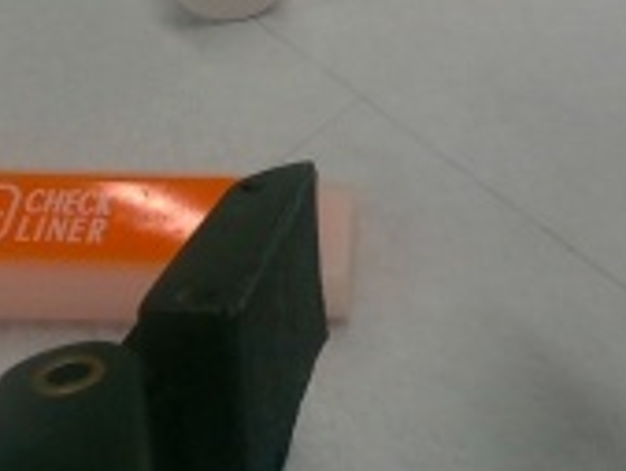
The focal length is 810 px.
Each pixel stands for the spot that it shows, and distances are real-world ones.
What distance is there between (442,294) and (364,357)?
0.018 metres

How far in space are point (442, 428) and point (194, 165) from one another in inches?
2.95

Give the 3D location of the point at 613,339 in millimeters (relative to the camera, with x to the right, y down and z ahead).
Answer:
(53, 19, 137)

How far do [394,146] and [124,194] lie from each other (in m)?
0.054

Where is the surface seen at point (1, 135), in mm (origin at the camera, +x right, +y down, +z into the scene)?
(-64, -22, 183)

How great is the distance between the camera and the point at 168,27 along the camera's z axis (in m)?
0.195

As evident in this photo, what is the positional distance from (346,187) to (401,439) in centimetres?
5.2

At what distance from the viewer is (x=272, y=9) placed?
0.635 feet

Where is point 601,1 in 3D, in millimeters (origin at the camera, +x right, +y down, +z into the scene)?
(69, -56, 181)

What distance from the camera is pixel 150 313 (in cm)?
7.3

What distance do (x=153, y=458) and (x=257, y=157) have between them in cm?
11.2

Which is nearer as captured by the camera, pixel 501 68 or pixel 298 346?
pixel 298 346

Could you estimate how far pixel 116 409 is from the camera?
0.222 ft

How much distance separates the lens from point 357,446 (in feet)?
0.444

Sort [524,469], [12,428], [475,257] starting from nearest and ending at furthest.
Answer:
[12,428]
[524,469]
[475,257]

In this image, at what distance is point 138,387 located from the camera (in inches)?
2.76

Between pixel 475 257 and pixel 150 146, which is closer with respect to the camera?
pixel 475 257

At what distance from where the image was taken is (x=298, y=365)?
0.092 meters

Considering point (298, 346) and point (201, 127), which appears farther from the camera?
point (201, 127)

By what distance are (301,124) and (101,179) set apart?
4.4 centimetres

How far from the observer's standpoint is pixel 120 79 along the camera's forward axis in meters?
0.188

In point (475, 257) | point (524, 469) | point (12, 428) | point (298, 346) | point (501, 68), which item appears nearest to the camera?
point (12, 428)

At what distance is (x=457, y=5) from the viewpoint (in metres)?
0.187
